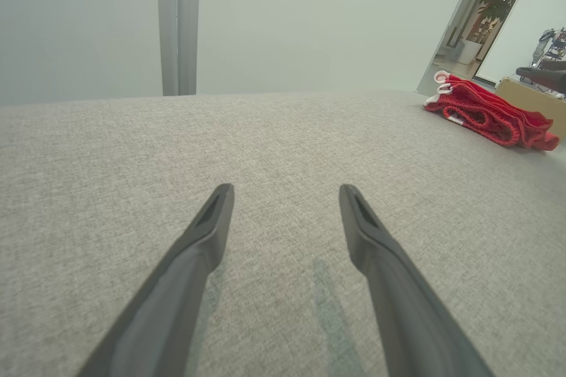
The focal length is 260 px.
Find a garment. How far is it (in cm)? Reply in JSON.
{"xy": [511, 125], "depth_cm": 32.2}
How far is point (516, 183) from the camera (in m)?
0.248
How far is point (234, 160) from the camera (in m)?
0.177
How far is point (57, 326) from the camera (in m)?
0.081
